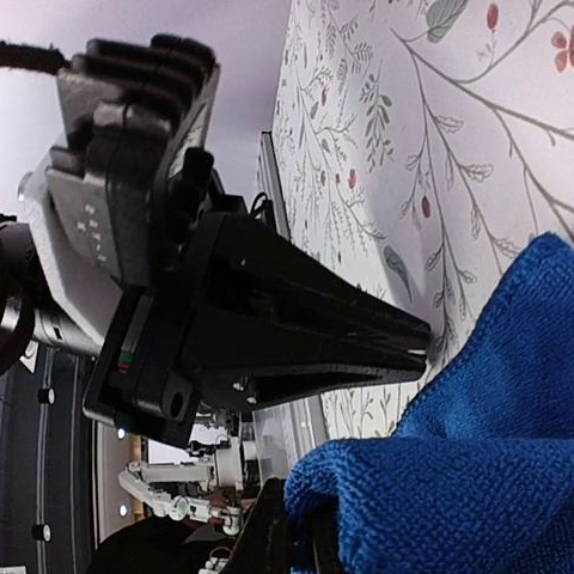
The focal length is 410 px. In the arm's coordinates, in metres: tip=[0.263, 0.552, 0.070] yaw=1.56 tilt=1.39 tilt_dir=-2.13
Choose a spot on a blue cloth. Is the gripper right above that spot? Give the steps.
Blue cloth: pixel (530, 463)
Where the gripper would land: (488, 458)
Offset right in the picture ≈ 0.045 m
Offset up in the picture ≈ 0.016 m
Picture right, in the arm's axes = (cos(yaw), sin(yaw)) = (cos(1.56), sin(1.56)) = (0.011, 1.000)
Picture up, in the arm's axes = (-sin(yaw), cos(yaw)) = (-1.000, 0.011)
Move = offset right × picture right + offset up × picture up = 0.045 × (0.011, 1.000) + 0.016 × (-1.000, 0.011) = (-0.016, 0.045) m
New position = tip + move = (0.263, 0.552) + (-0.016, 0.045) = (0.247, 0.597) m
Distance to move = √((-0.016)² + 0.045²) = 0.048 m
Lined up (within 0.02 m)? 0.048 ≥ 0.02, so no
